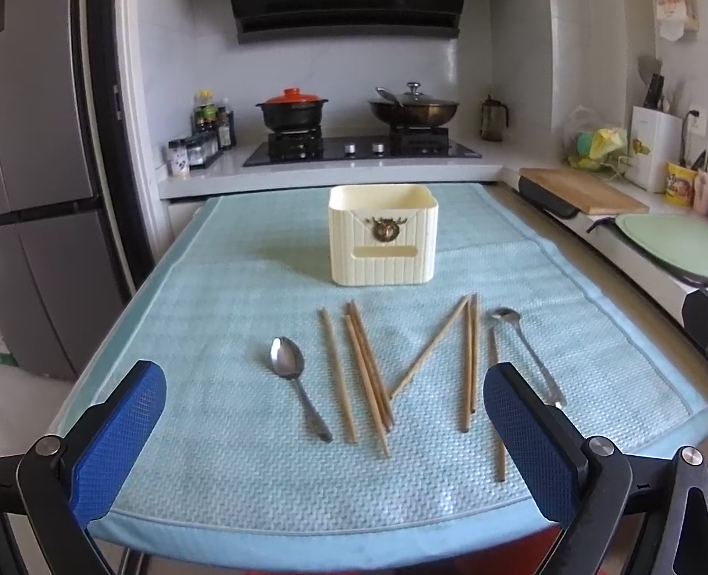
Operator: Which sits closer to the camera, point (66, 357) or point (587, 407), in this frame?
Robot: The nearer one is point (587, 407).
Operator: Which sits further from the lens, point (370, 224) or point (598, 133)?
Robot: That's point (598, 133).
Operator: Quick one: point (477, 352) nearer the lens than point (533, 78)? Yes or no?
Robot: yes
Operator: Let me check the distance from point (598, 133) to point (66, 357).
Robot: It comes to 2100mm.
Operator: What's the camera's distance to point (73, 287)?
Robot: I'd estimate 1062mm.
